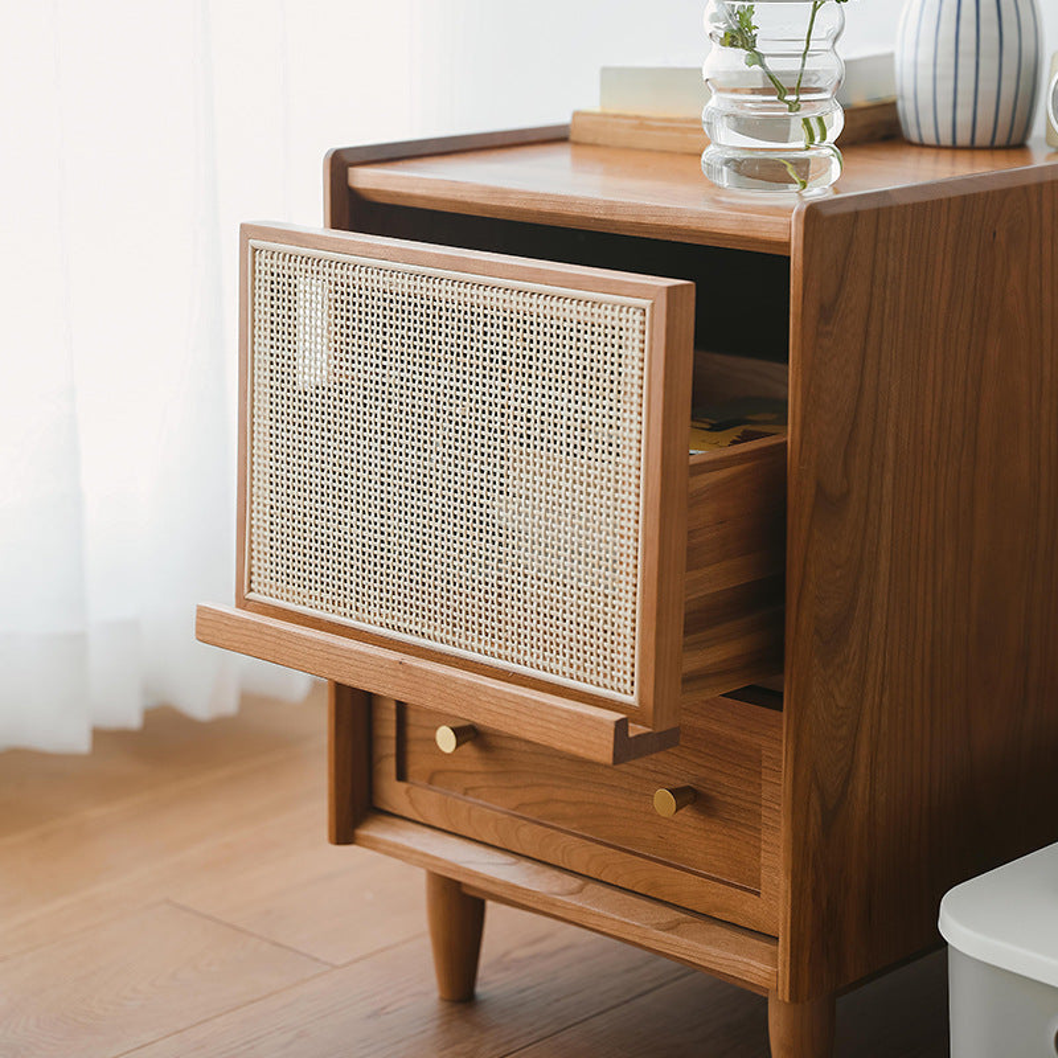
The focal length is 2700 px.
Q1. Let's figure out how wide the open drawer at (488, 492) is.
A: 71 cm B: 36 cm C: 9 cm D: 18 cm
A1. B

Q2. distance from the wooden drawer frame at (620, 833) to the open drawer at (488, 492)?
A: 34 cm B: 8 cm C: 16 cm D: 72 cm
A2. A

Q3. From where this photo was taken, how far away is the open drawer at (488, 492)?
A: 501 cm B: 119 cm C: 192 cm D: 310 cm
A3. C

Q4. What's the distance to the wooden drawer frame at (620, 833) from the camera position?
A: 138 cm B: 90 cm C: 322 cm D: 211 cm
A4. D

